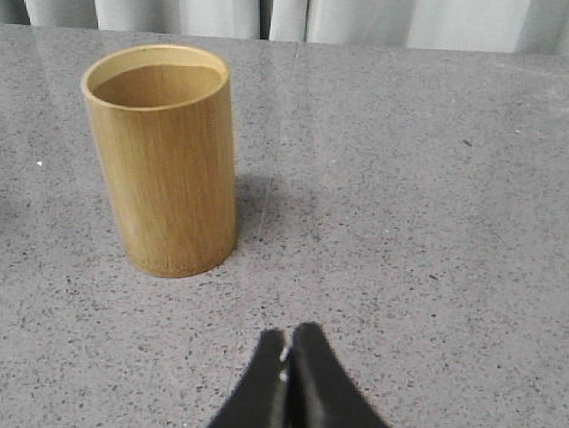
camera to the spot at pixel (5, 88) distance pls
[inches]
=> around 23 in
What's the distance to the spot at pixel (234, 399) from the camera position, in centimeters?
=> around 9 cm
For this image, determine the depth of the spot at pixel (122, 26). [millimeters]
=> around 688 mm
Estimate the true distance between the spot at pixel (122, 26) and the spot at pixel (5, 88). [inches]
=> around 7 in
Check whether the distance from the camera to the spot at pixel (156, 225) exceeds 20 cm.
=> yes
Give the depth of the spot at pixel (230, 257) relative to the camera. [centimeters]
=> around 41 cm
